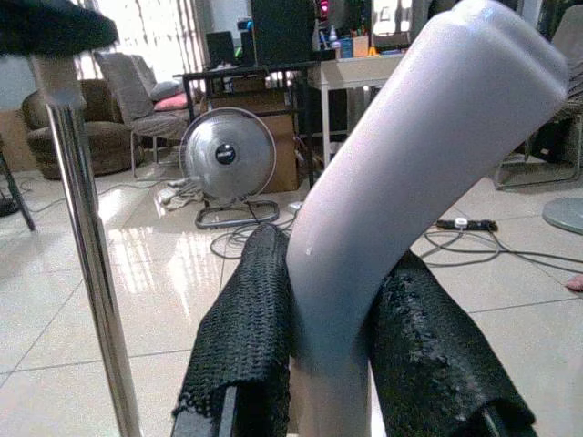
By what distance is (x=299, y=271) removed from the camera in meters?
0.074

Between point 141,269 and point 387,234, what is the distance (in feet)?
4.505

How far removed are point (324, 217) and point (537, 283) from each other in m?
1.278

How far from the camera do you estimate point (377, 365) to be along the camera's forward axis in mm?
70

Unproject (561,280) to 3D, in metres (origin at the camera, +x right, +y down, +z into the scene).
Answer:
(0.814, 0.196, 1.110)

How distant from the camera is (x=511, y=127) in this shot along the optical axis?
0.063m

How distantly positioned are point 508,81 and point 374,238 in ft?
0.113

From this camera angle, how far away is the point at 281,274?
74 mm

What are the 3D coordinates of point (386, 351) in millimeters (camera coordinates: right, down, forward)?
(17, 24, 66)

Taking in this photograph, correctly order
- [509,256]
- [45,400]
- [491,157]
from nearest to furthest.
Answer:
[491,157] < [45,400] < [509,256]

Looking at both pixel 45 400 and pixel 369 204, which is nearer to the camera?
pixel 369 204

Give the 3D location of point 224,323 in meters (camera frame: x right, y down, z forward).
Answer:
(-0.011, 0.018, 0.061)

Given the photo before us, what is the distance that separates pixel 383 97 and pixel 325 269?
0.035 meters

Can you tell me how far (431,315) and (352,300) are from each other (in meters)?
0.015

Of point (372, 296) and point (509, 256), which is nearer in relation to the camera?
point (372, 296)

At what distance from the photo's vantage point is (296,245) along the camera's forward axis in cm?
7.6

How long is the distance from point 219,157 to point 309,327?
150.6 cm

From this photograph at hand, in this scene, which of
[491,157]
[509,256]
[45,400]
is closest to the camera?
[491,157]

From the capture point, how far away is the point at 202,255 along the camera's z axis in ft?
4.512

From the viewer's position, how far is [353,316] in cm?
7.3

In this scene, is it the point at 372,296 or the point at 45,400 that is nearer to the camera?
the point at 372,296

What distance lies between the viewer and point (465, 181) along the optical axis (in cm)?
6.6

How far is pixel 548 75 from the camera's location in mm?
62
